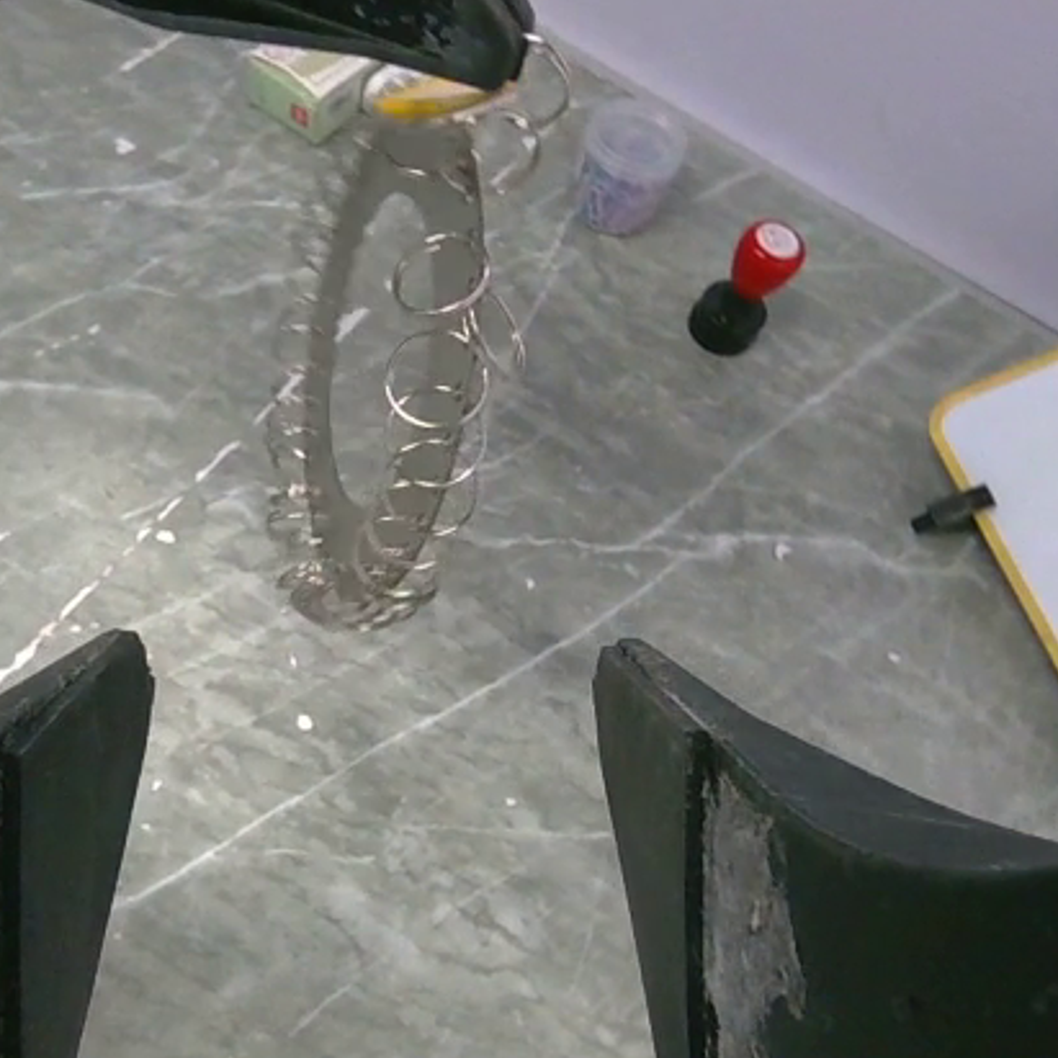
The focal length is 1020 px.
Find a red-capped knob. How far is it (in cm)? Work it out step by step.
Pixel: (768, 256)
Opposite edges: (741, 236), (786, 282)
Size in the image = √((786 − 741)² + (282 − 236)²) = 64 px
Real size ≈ 3.4 cm
Distance from the camera = focal length × real size / size in the image = 1020 × 3.4 / 64 = 54.2 cm
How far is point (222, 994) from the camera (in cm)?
39.8
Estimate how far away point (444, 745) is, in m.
0.458
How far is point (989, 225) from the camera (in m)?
0.639
